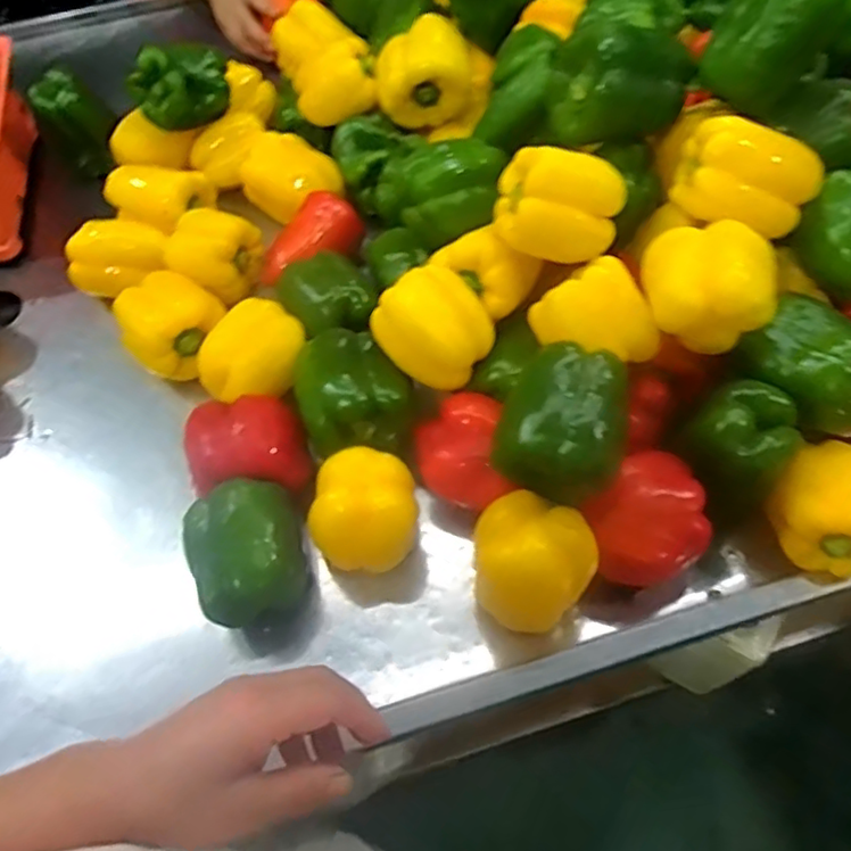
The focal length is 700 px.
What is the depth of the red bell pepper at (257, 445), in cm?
60.9
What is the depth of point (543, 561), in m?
0.479
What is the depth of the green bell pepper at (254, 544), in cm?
56.6
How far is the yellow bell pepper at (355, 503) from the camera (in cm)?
56.8
